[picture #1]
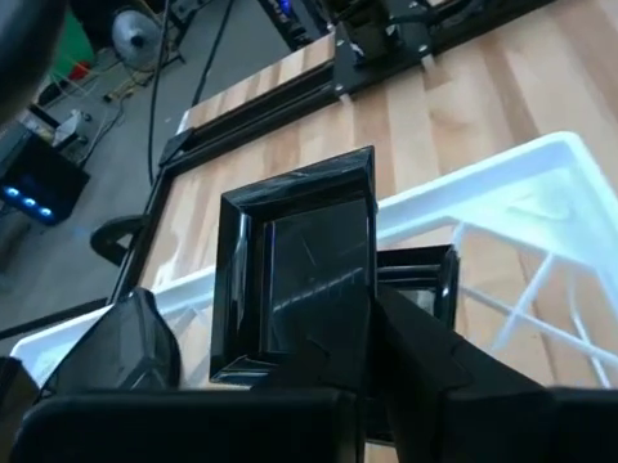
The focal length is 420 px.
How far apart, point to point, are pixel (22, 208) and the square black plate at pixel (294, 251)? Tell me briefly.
384.9 cm or so.

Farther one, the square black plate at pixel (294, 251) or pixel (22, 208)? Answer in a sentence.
It's pixel (22, 208).

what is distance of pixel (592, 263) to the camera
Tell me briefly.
12.5 cm.

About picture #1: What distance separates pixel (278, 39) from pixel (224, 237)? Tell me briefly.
Just about 336.1 cm.

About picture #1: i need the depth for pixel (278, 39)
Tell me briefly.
Estimated at 316.4 cm.

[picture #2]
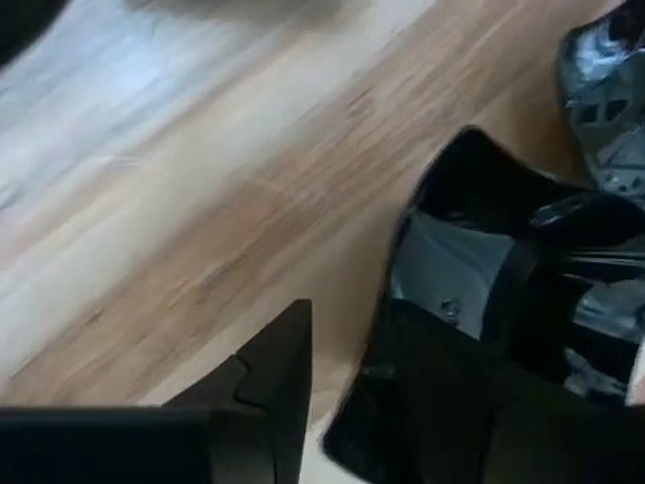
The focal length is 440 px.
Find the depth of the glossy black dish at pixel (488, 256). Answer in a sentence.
The depth is 11.3 cm.

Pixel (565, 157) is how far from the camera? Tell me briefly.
About 14.9 cm.

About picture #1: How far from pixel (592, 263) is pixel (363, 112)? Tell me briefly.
Around 40.3 cm, point to point.

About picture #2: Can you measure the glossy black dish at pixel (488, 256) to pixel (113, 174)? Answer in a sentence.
It's about 9.9 cm.

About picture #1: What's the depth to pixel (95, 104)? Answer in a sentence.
Pixel (95, 104) sits about 473.6 cm away.

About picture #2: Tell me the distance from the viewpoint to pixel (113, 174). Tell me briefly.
Around 11.1 cm.

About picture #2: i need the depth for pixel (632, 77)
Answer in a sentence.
I'd estimate 12.6 cm.

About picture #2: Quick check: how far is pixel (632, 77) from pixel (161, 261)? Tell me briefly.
Just about 14.3 cm.

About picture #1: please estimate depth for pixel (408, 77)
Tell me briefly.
Estimated at 48.7 cm.

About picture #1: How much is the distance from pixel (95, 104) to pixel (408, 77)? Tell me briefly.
Roughly 505.9 cm.

